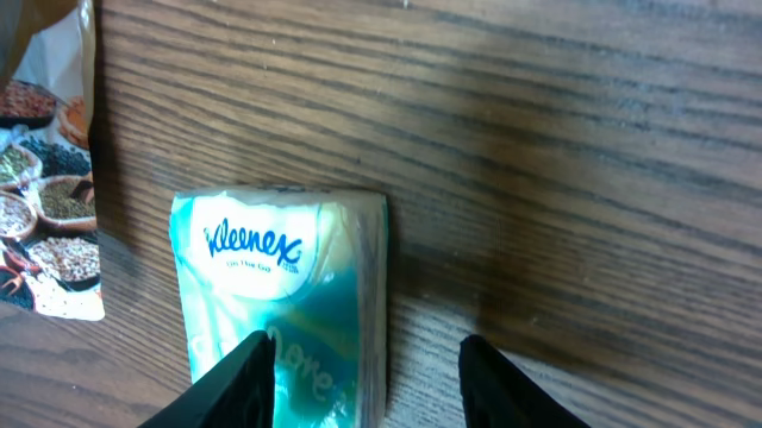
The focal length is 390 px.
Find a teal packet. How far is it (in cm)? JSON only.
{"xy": [279, 249], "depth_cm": 9.4}
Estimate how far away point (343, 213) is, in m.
0.092
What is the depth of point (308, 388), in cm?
9.8
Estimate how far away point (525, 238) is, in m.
0.096
